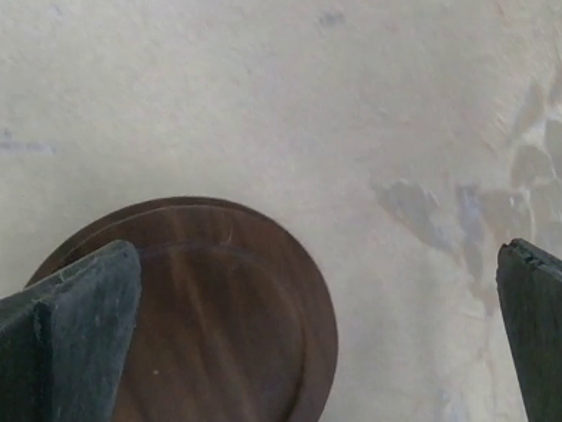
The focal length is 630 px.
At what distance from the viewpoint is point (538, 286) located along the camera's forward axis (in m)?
0.120

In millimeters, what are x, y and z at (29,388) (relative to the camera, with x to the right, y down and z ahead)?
(-38, 27, 99)

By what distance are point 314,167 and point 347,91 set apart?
0.024 metres

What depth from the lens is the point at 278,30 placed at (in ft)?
0.553

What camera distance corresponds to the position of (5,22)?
0.145 meters

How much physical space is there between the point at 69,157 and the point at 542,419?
0.398 feet

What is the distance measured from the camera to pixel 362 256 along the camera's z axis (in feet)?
0.622

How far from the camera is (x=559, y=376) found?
0.109m

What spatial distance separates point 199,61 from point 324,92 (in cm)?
3.7

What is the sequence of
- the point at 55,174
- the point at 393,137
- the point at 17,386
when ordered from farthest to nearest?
the point at 393,137
the point at 55,174
the point at 17,386

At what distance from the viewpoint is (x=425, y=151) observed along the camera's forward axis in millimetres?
192

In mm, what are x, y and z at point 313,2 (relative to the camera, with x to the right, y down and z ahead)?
(9, -58, 171)

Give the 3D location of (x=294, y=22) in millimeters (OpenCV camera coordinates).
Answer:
(4, -52, 170)

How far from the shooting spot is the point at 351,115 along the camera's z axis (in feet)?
0.592

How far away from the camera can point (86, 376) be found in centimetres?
12.1

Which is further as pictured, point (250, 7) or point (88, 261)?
point (250, 7)

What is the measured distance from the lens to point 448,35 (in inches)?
7.40

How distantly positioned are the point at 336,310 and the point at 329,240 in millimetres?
22

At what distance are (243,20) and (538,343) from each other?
10.7 cm

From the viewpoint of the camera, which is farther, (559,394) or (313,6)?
(313,6)

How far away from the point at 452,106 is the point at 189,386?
11.4cm

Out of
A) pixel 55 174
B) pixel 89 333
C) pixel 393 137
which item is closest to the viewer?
pixel 89 333

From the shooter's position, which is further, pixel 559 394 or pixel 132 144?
pixel 132 144
